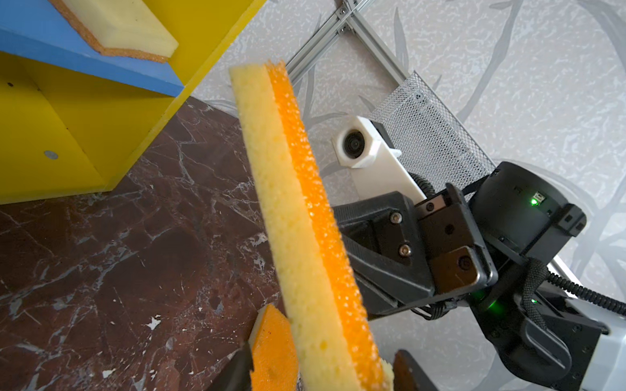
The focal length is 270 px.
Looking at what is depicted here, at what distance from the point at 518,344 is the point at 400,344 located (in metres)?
0.471

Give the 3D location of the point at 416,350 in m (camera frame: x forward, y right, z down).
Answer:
(0.596, 0.237, 0.331)

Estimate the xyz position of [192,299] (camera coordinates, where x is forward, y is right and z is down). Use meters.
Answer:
(0.296, -0.131, 0.107)

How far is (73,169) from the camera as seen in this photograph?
10.66 inches

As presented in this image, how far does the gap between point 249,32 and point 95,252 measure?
51.9cm

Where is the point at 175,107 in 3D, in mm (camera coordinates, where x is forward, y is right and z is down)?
(262, -128, -76)

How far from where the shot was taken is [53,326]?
0.196 m

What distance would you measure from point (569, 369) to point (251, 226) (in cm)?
41.5

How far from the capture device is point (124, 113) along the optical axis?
0.894ft

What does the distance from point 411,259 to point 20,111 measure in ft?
1.189

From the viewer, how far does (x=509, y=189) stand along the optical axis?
0.667 feet

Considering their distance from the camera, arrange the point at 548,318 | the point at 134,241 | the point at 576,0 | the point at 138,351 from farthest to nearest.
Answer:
1. the point at 576,0
2. the point at 134,241
3. the point at 138,351
4. the point at 548,318

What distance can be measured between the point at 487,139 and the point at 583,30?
0.778ft

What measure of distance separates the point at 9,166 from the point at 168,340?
186 millimetres

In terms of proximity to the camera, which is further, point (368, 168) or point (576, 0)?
point (576, 0)

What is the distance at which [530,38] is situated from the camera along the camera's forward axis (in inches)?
21.53

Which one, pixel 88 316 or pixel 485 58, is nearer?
pixel 88 316

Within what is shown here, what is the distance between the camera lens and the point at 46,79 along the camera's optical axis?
0.956 feet

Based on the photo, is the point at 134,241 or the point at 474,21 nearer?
the point at 134,241

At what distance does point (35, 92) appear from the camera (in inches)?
11.37

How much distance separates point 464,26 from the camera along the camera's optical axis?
1.957 feet

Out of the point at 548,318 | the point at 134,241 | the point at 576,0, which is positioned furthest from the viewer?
the point at 576,0

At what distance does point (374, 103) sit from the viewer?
0.667m
